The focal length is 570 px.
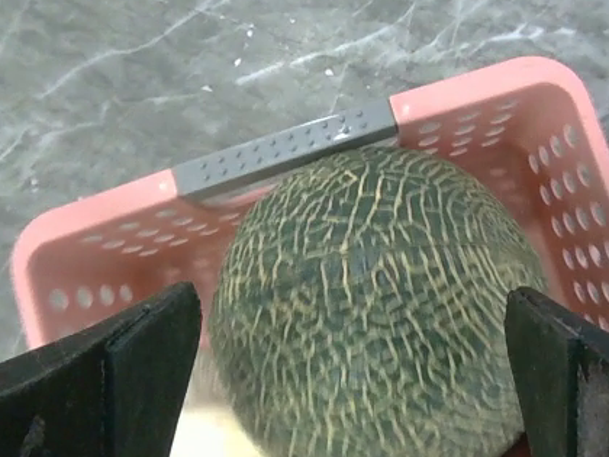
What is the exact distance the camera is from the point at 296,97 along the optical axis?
0.286m

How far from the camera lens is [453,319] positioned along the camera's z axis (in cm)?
16.1

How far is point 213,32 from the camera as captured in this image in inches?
11.67

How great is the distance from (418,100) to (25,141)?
215 mm

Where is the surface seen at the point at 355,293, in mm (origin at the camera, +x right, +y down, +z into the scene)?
(15, 18, 161)

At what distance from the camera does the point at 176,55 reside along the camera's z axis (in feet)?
0.981

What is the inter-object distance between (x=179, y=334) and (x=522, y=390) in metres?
0.082

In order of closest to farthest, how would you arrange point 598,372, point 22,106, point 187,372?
1. point 598,372
2. point 187,372
3. point 22,106

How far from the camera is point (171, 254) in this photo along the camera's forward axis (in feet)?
0.881

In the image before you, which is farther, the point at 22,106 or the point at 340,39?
the point at 22,106

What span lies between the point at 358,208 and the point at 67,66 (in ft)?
0.693

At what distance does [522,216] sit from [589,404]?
0.180m

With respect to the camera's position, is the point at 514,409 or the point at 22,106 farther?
the point at 22,106

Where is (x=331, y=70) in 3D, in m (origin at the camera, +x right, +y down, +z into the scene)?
(0.014, -0.079, 0.284)

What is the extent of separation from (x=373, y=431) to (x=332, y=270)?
47mm

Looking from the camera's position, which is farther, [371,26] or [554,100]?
[371,26]

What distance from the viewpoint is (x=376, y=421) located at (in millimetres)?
161

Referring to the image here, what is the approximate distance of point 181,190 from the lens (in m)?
0.205

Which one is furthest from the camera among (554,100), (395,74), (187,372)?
(395,74)

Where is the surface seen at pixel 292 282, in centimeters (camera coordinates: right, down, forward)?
(-0.3, 1.6, 17.0)

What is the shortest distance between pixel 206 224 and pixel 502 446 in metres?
0.144

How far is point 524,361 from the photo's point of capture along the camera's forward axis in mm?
126

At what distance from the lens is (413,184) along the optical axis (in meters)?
0.174
